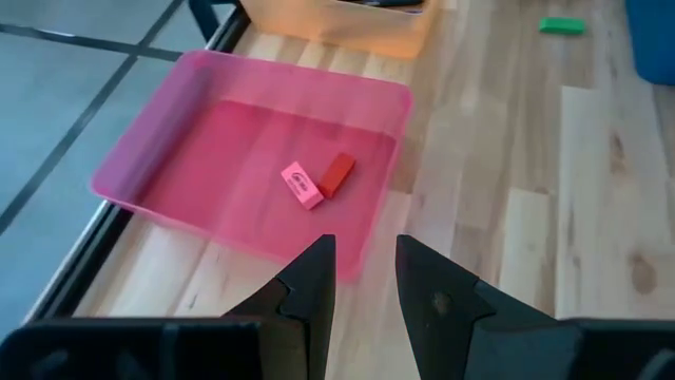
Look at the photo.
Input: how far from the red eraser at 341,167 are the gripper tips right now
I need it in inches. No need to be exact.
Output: 10in
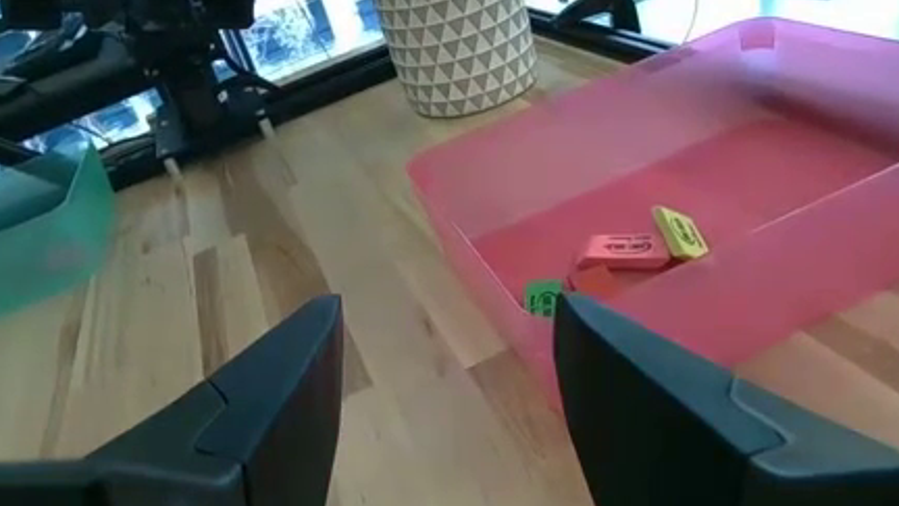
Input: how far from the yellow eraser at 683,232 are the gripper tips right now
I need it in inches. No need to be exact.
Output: 11in
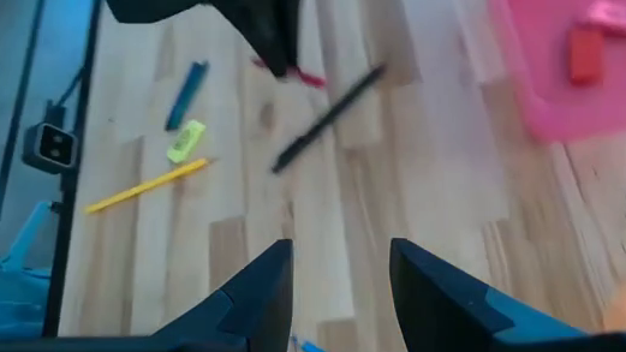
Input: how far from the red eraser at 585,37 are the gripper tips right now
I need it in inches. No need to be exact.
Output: 12in
